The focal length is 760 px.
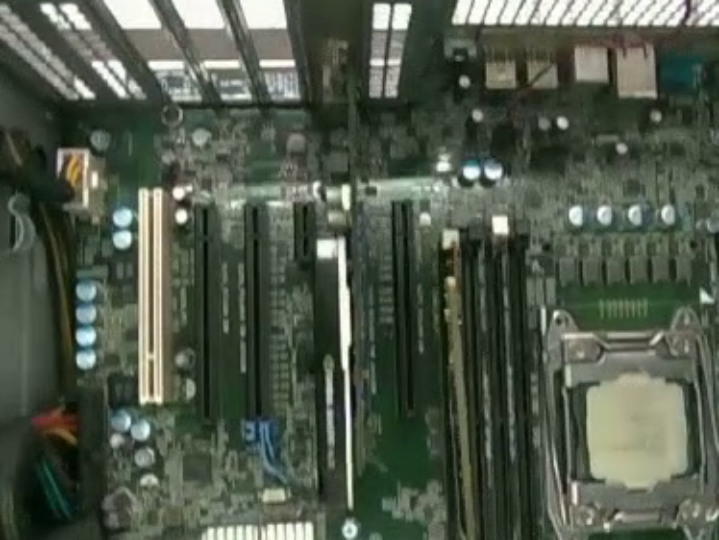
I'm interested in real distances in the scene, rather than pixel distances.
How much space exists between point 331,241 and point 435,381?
74 mm

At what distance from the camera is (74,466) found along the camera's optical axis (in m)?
0.30

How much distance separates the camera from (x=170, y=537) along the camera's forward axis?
0.31 metres

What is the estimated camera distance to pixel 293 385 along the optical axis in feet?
1.05

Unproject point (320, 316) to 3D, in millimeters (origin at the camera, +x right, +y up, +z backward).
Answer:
(-16, -19, -315)

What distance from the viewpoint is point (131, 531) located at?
1.030 feet

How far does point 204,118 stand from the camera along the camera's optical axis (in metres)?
0.34

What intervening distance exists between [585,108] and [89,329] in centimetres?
23.1

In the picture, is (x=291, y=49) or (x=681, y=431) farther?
(x=681, y=431)

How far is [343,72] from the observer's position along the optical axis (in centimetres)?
27.2

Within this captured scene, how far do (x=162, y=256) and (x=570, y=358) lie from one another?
0.573 ft

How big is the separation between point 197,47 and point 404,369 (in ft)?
0.48

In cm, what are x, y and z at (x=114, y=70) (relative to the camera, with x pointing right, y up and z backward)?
(-9.1, 7.5, -29.5)

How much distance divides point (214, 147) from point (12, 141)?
8.4 cm

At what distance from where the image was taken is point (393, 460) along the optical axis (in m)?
0.32

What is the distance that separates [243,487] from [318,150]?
0.14 m

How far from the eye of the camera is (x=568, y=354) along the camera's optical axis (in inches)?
12.53

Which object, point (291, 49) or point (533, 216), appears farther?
point (533, 216)

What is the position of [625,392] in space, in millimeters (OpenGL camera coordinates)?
(113, -52, -313)

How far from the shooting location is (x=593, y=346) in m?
0.32

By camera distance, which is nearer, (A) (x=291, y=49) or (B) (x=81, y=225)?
(A) (x=291, y=49)
